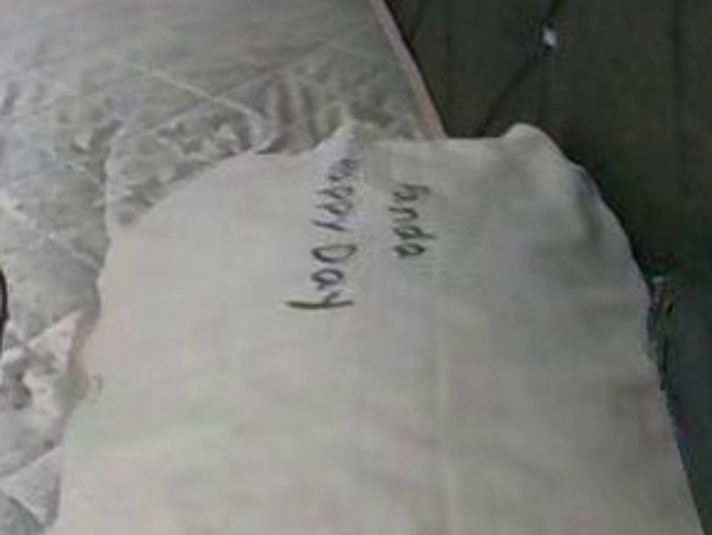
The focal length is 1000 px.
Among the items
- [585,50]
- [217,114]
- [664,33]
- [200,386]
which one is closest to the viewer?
[200,386]

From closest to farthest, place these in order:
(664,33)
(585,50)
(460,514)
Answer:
(460,514), (664,33), (585,50)

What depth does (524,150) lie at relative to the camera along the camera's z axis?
63.2 centimetres

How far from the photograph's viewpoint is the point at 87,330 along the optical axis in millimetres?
700

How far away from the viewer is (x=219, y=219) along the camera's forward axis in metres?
0.560

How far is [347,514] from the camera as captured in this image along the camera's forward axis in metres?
0.373

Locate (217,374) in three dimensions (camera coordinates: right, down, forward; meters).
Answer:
(-0.061, 0.047, 0.439)

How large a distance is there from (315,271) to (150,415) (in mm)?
115

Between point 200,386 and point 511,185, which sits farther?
point 511,185

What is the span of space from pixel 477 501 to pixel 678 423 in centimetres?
27.8

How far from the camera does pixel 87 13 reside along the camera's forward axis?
3.823 ft

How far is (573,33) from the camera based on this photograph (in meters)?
0.663

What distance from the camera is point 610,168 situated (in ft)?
2.023

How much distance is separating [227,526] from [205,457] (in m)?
0.032

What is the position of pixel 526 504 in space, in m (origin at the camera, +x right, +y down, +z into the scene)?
(0.061, 0.086, 0.375)

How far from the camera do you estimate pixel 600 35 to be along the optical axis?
0.626 metres

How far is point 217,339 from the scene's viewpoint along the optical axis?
0.456m

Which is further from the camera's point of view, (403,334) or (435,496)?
(403,334)

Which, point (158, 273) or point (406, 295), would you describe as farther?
point (158, 273)

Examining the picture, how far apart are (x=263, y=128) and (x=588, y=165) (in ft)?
1.296

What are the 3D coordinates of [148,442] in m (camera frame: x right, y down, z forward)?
(-0.086, 0.073, 0.412)

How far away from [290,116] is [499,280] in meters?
0.532

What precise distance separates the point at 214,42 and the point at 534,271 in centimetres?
70.4
